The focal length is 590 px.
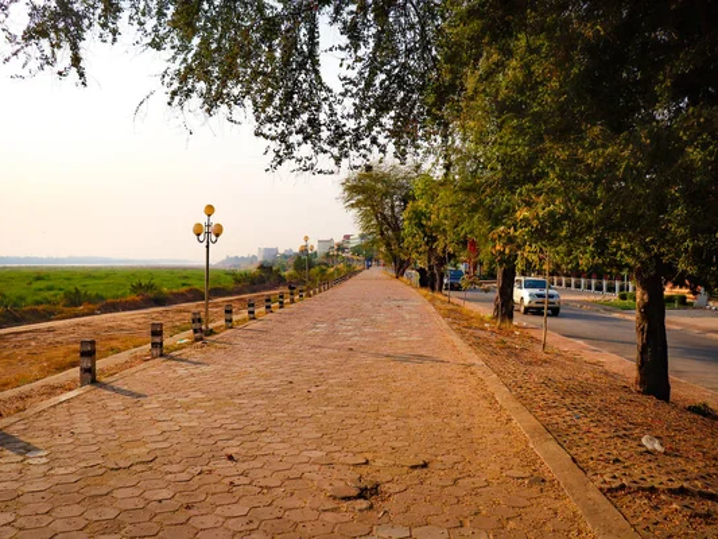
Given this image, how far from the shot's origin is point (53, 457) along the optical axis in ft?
17.5

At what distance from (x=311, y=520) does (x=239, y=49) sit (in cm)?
504

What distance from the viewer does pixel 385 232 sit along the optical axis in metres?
59.2

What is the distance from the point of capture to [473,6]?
6878 mm

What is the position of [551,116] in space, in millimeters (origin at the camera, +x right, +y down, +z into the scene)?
(2294, -1822, 7062)

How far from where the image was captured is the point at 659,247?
6820 mm

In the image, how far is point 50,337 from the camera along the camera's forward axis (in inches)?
725

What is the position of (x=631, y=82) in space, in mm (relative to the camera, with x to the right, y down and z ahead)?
(3333, -2287, 7286)

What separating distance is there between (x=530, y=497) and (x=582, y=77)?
5.04 meters

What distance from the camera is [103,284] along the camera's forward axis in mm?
57559

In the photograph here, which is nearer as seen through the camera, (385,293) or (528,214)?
(528,214)

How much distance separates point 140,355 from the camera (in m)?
12.7

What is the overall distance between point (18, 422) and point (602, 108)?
7.82 metres

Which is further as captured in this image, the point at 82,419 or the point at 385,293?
the point at 385,293

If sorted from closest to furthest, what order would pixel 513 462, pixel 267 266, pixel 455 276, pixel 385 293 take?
pixel 513 462 < pixel 385 293 < pixel 455 276 < pixel 267 266

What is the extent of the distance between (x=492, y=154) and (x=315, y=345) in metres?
5.78

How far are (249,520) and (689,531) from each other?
9.68 ft

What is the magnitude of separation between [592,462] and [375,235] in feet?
185

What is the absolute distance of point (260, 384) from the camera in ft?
29.4

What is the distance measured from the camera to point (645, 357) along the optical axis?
9.97 metres

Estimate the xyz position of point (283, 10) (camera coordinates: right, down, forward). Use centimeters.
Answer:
(-86, -296, 669)

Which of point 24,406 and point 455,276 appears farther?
point 455,276

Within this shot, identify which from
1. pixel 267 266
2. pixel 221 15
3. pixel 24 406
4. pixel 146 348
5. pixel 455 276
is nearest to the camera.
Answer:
pixel 221 15
